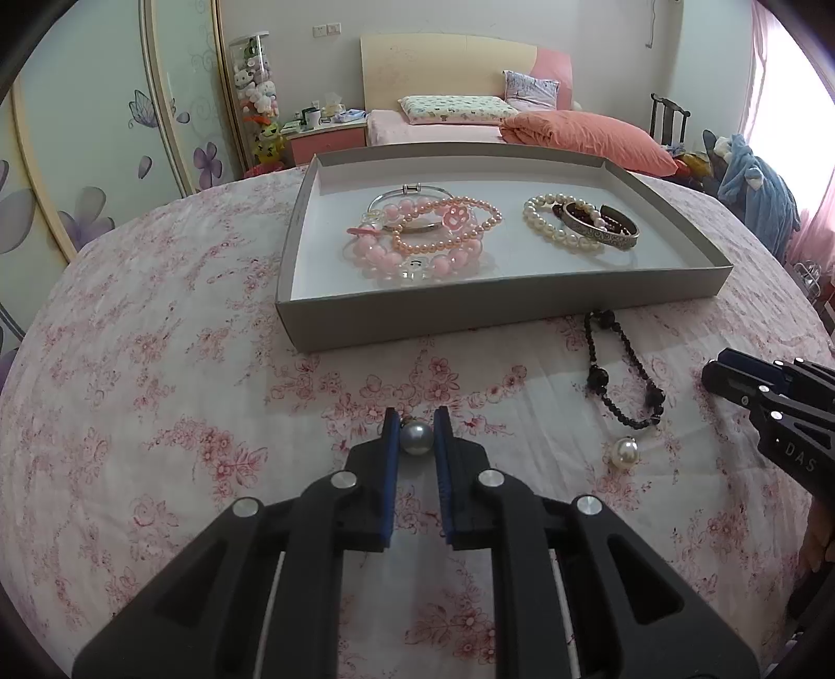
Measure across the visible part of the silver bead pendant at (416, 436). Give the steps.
Actual size ≈ 1.4 cm
Edges: (416, 419), (416, 455)
Apparent size = 455 - 419 = 36 px
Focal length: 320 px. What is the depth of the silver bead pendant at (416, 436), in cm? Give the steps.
Depth = focal length · actual size / apparent size = 320 · 1.4 / 36 = 12.4 cm
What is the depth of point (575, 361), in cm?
14.7
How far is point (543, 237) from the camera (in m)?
0.213
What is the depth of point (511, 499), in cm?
6.7
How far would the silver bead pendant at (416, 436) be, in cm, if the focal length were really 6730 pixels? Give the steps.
Depth = focal length · actual size / apparent size = 6730 · 1.4 / 36 = 261.7 cm
